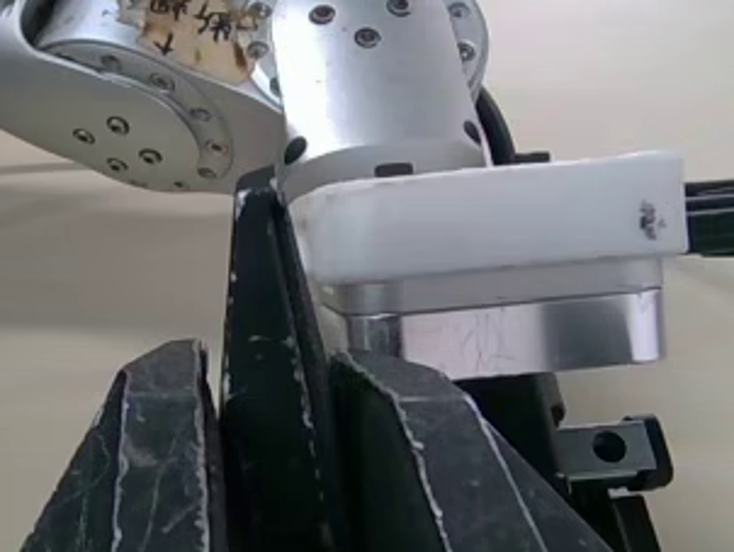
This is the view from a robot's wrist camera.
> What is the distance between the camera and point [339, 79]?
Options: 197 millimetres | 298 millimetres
197 millimetres
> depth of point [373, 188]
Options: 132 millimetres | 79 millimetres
132 millimetres
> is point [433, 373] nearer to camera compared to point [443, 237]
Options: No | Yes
Yes
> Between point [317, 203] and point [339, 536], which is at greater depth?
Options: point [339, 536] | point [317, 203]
point [317, 203]
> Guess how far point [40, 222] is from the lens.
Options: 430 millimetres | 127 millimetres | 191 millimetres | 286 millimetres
286 millimetres
